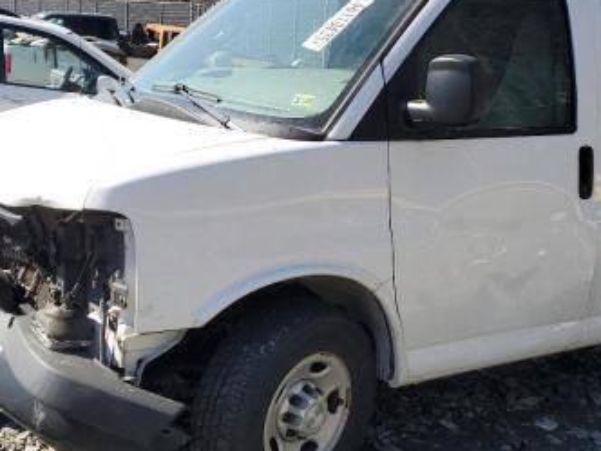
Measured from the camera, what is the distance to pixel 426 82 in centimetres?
381

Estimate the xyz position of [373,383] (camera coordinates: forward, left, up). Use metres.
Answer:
(3.92, -0.30, -0.64)

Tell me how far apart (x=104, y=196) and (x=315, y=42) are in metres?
1.25

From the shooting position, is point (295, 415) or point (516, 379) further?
point (516, 379)

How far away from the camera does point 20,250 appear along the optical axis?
13.0ft

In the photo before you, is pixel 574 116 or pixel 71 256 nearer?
pixel 71 256

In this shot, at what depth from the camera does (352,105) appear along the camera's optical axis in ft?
12.3

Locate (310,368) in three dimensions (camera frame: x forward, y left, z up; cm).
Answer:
(377, -4, -55)

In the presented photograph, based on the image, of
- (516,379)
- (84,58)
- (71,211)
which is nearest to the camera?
(71,211)

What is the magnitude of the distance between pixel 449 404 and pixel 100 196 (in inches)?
94.1

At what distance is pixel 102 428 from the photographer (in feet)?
10.8

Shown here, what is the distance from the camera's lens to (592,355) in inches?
228

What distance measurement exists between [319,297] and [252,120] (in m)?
0.75

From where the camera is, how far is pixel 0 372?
11.8 feet

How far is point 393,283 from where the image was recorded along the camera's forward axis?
3.85 metres

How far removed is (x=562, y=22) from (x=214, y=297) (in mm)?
2098

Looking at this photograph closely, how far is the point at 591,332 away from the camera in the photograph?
4.58 metres

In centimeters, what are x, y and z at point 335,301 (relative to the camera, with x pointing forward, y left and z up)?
(403, -15, -32)

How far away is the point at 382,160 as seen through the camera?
3769 millimetres

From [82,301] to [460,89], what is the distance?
5.25ft

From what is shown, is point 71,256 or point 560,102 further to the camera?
point 560,102

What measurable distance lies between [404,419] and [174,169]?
78.7 inches

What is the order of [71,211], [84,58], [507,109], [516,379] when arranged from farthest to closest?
[84,58], [516,379], [507,109], [71,211]
